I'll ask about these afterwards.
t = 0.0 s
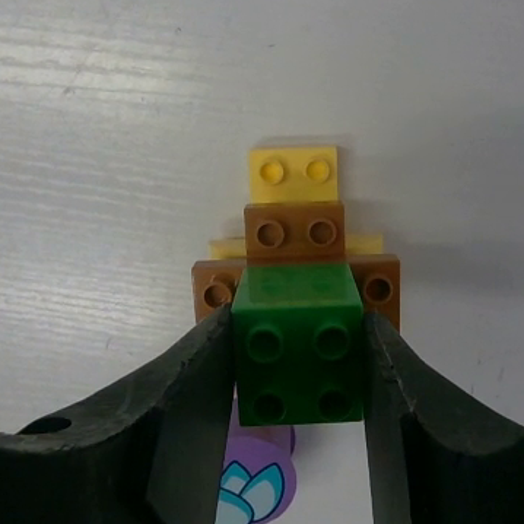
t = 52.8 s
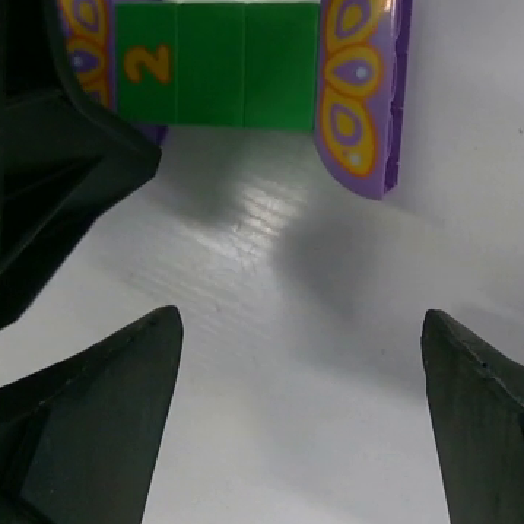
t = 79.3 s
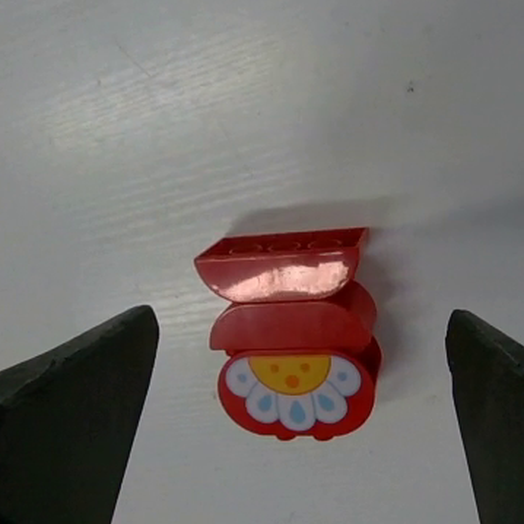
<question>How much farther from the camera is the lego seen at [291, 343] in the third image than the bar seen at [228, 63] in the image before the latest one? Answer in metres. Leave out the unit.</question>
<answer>0.069</answer>
